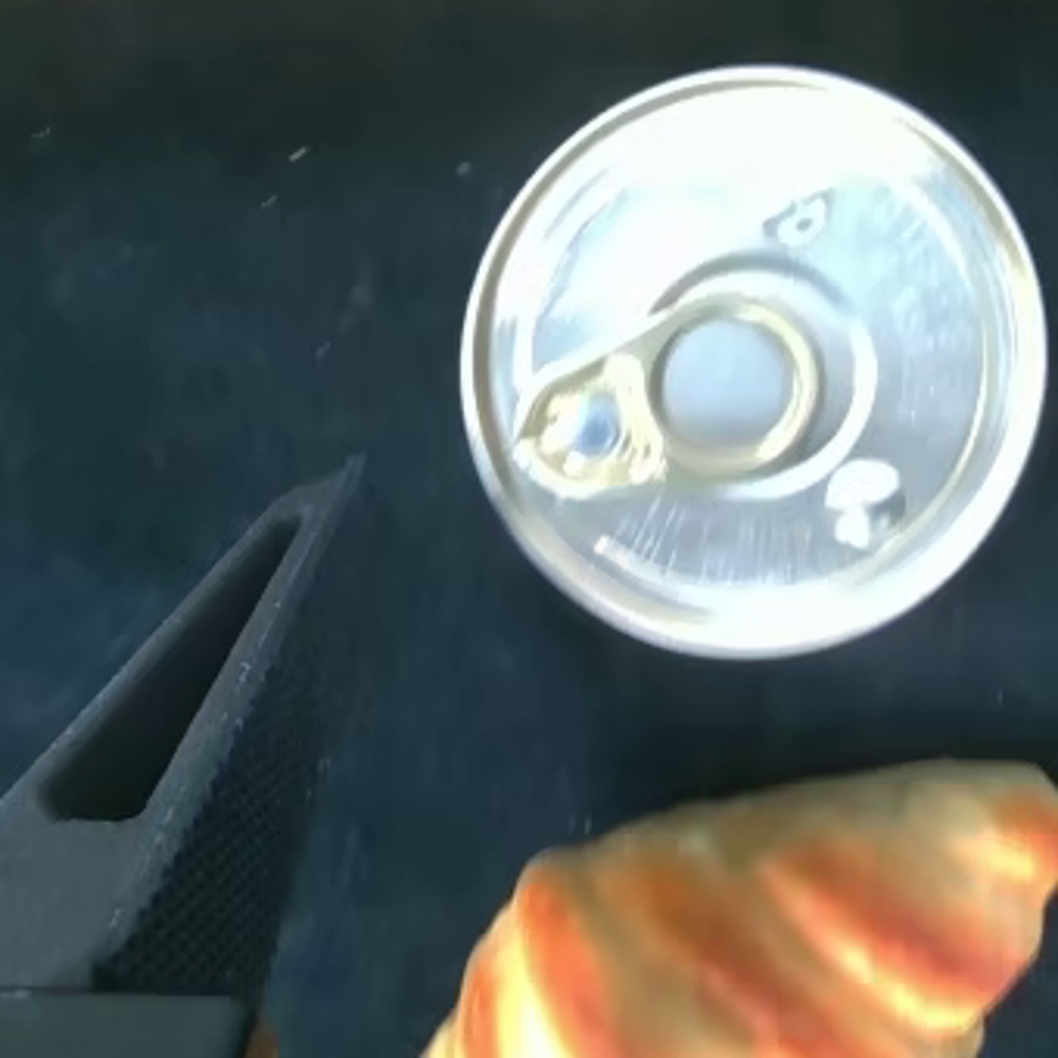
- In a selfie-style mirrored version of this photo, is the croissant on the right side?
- no
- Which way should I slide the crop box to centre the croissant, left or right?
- right
